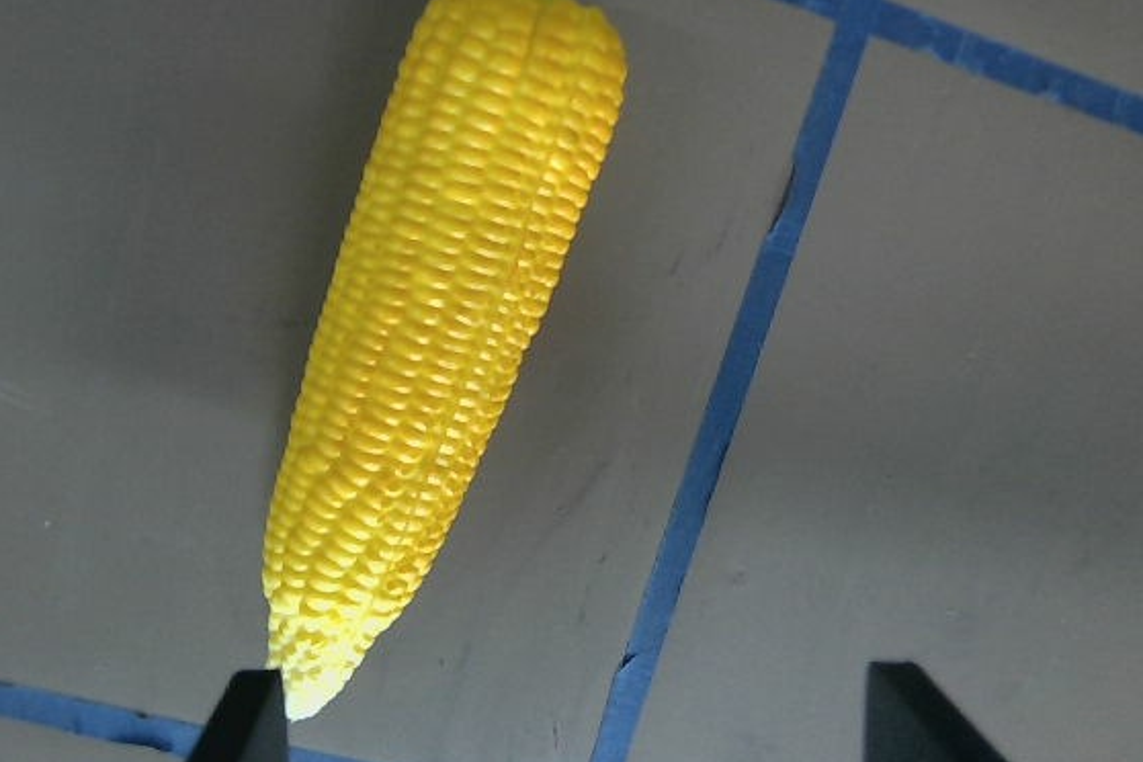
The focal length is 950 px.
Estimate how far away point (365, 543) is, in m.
0.214
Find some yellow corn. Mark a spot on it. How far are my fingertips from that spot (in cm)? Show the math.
Where the fingertips would meet: pixel (566, 687), depth ≈ 16.0 cm
Yellow corn: pixel (502, 107), depth ≈ 20.0 cm
Ahead = object depth − fingertip depth = 20.0 − 16.0 = 4.0 cm
Right of the fingertips ≈ -1.0 cm
Down from the fingertips ≈ -10.8 cm
Straight-line distance = √(ahead² + right² + down²) = √(4.0² + (-1.0)² + (-10.8)²) = 11.6 cm
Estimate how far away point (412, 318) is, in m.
0.206
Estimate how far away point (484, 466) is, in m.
0.257
